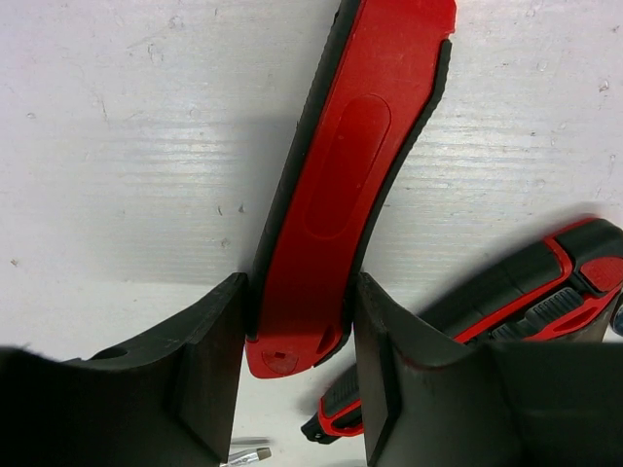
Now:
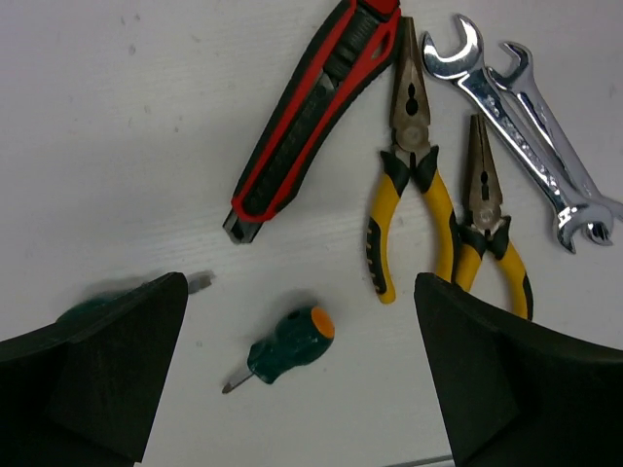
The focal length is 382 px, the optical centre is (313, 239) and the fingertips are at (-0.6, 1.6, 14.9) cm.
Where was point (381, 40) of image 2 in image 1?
[576, 316]
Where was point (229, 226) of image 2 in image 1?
[306, 428]
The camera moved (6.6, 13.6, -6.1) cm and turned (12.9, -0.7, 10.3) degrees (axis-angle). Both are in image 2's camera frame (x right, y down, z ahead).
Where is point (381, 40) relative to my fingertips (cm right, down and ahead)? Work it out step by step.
Match in image 1: (576, 316)
Lens distortion: small
Corrected for the turn = (576, 316) rotated by (-12.9, 0.7, -10.3) degrees = (617, 358)
Disparity in y = 358 − 40 = 318 px
Pixels from centre = 358 − 239 = 119 px
Depth = (focal length × move down − pixels from centre × move ahead) ÷ disparity = (382 × 13.6 − 119 × (-6.1)) ÷ 318 = (5195.2 − (-725.9)) ÷ 318 = 5921.1 ÷ 318 = 18.6 cm
Right of the camera = (x − centre x) × depth ÷ focal length = (381 − 313) × 18.6 ÷ 382 = 3.3 cm
Down from the camera = (y − centre y) × depth ÷ focal length = (40 − 239) × 18.6 ÷ 382 = -9.7 cm
Offset = (right, down, depth) − fingertips = (3.3, -9.7, 18.6) − (-0.6, 1.6, 14.9) = (3.9, -11.3, 3.7) cm
Is that point where the fingertips would close? no
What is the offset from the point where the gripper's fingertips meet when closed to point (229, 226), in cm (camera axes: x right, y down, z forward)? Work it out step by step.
Match in image 1: (306, 428)
Lens distortion: small
Corrected for the turn = (306, 428) rotated by (-12.9, 0.7, -10.3) degrees = (358, 548)
Disparity in y = 548 − 226 = 322 px
Pixels from centre = 548 − 239 = 309 px
Depth = (focal length × move down − pixels from centre × move ahead) ÷ disparity = (382 × 13.6 − 309 × (-6.1)) ÷ 322 = (5195.2 − (-1884.9)) ÷ 322 = 7080.1 ÷ 322 = 22.0 cm
Right of the camera = (x − centre x) × depth ÷ focal length = (229 − 313) × 22.0 ÷ 382 = -4.8 cm
Down from the camera = (y − centre y) × depth ÷ focal length = (226 − 239) × 22.0 ÷ 382 = -0.7 cm
Offset = (right, down, depth) − fingertips = (-4.8, -0.7, 22.0) − (-0.6, 1.6, 14.9) = (-4.2, -2.3, 7.1) cm
Is that point where the fingertips would close? no
